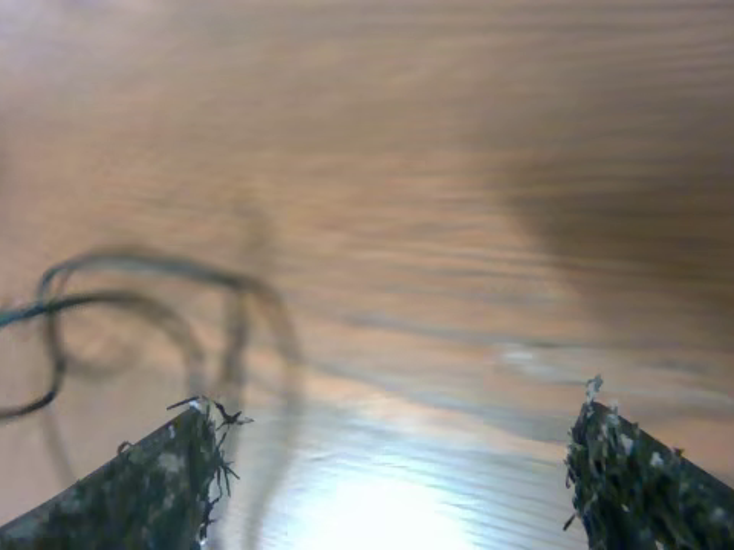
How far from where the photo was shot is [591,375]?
198mm

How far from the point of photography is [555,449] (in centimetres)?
19.8

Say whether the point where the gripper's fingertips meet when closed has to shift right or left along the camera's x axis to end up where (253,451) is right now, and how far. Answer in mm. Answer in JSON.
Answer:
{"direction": "left", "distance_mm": 59}

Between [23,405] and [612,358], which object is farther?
[23,405]

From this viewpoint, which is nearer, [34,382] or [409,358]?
[409,358]

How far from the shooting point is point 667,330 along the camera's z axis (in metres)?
0.190

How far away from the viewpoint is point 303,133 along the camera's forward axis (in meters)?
0.270

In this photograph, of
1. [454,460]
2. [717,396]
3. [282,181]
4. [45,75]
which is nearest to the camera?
[717,396]

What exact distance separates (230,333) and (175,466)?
193 mm

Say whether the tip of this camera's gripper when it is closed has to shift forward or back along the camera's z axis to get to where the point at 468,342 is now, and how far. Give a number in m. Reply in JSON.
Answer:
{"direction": "forward", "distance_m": 0.123}

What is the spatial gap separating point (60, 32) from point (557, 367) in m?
0.406

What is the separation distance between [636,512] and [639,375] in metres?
0.139

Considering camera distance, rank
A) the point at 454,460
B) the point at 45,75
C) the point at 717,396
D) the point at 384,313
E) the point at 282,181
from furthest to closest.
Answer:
1. the point at 45,75
2. the point at 282,181
3. the point at 384,313
4. the point at 454,460
5. the point at 717,396

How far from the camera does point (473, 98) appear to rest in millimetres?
237

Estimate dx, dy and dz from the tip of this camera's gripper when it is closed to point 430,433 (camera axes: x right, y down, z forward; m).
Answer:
(0.026, 0.035, 0.123)

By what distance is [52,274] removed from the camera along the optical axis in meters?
0.326

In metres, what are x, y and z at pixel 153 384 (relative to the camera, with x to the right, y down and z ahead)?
(-0.119, 0.061, 0.280)

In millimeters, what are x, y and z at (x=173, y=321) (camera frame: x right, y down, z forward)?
(-108, 26, 282)

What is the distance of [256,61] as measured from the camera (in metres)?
0.291

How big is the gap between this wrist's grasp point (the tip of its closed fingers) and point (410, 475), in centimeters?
13.6

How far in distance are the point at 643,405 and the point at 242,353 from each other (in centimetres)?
18.7

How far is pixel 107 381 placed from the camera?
0.293 meters

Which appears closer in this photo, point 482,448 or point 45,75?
point 482,448

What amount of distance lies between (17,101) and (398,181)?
0.312m

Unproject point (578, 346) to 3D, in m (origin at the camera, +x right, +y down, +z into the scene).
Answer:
(0.087, 0.029, 0.201)

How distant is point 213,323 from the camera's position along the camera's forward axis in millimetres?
272

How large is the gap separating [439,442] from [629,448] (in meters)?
0.148
